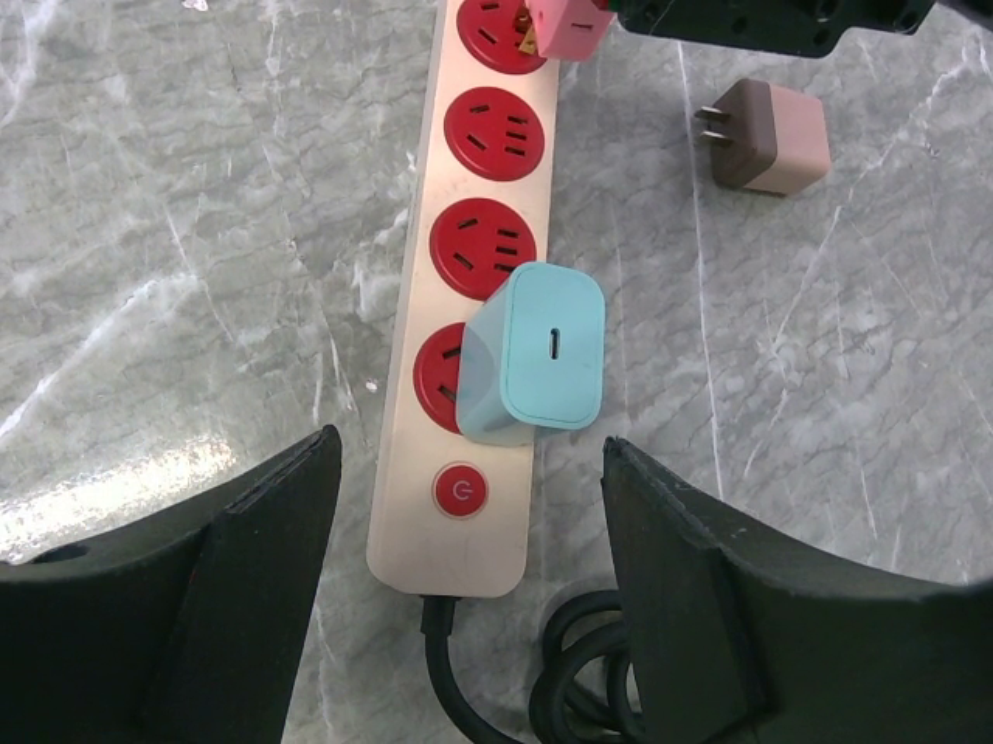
Which is nearer to the camera, would you say: the pink plug or the teal charger? -> The teal charger
How much jaw opening does the red switch at pixel 460,484 require? Measure in m. -> 0.016 metres
